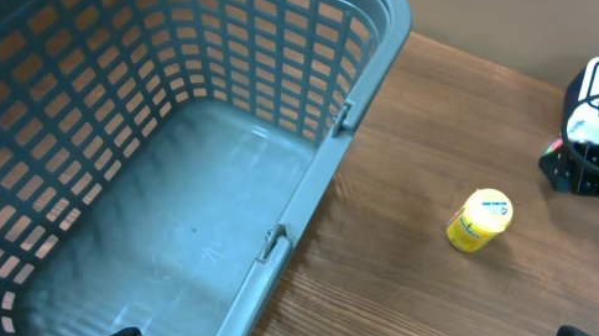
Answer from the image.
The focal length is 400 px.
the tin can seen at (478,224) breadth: 51 mm
